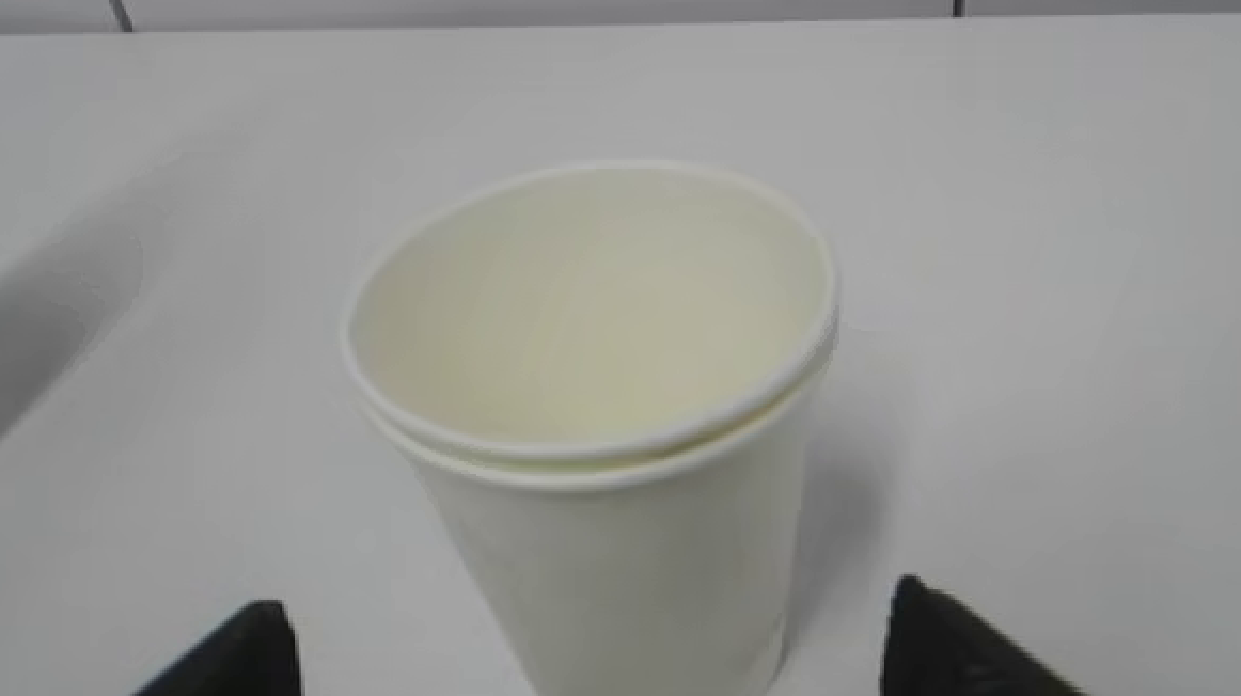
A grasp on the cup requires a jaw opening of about 7 cm.
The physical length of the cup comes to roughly 9 cm.
